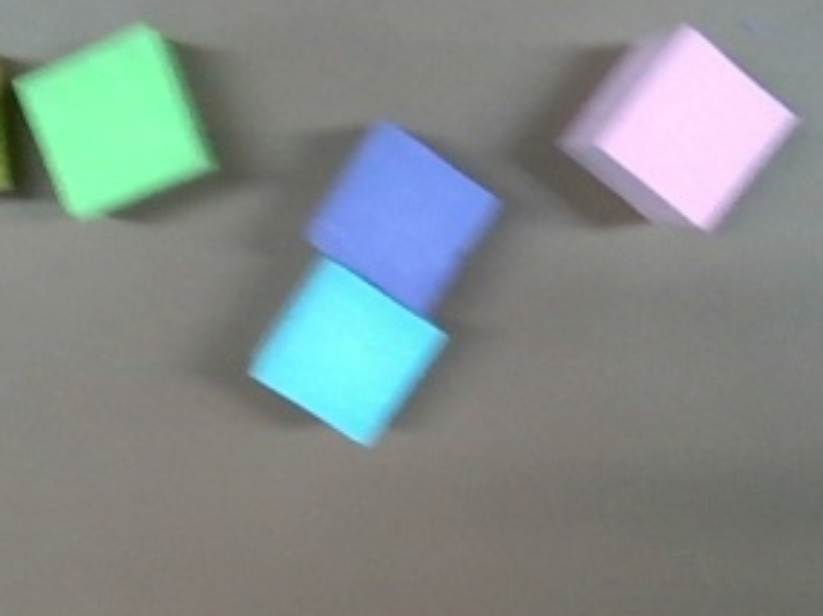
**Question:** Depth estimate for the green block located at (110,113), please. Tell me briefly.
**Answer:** Close to 45.7cm.

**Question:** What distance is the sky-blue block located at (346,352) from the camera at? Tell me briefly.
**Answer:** 48.7cm, roughly.

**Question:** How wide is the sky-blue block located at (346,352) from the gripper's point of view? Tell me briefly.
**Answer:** Something like 6.5cm.

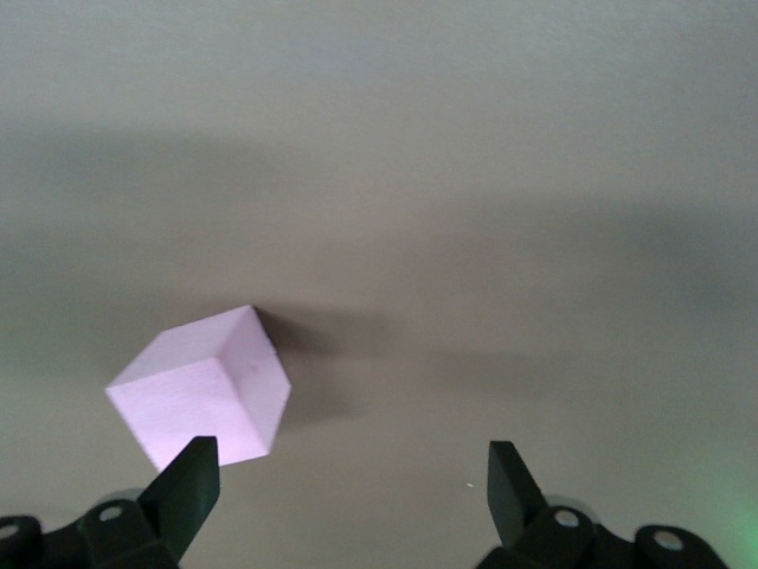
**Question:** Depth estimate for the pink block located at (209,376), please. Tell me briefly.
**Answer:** Close to 21.0cm.

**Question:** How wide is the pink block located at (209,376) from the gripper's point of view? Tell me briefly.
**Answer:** Something like 8.5cm.

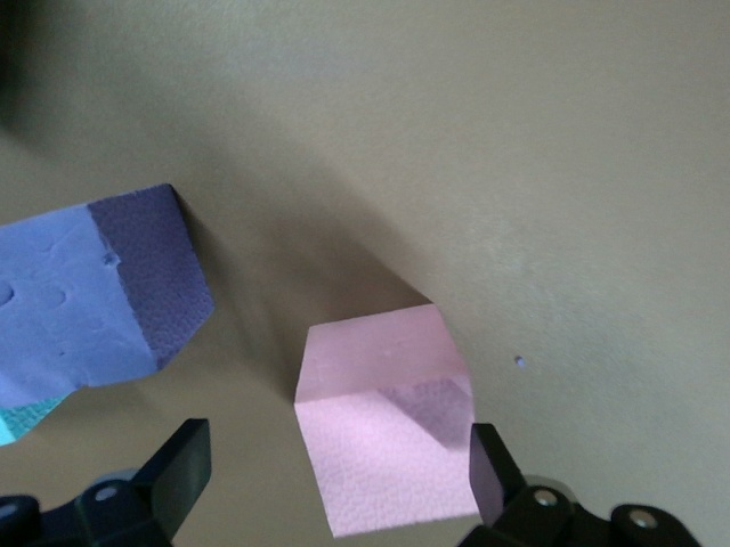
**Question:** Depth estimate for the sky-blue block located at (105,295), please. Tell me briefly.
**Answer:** Close to 14.0cm.

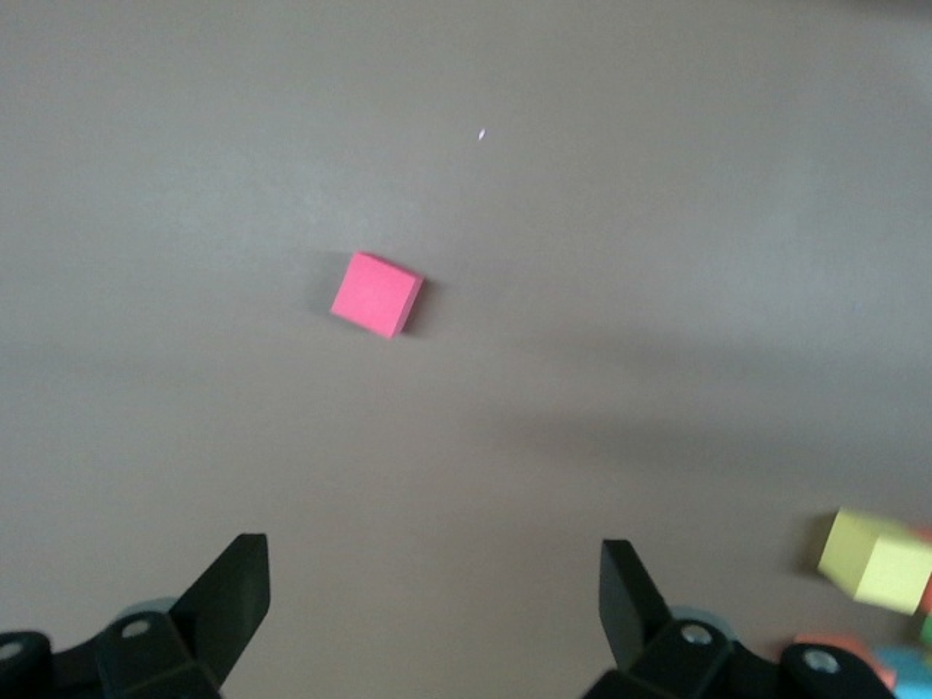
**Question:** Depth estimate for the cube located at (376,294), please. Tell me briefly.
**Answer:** Close to 50.2cm.

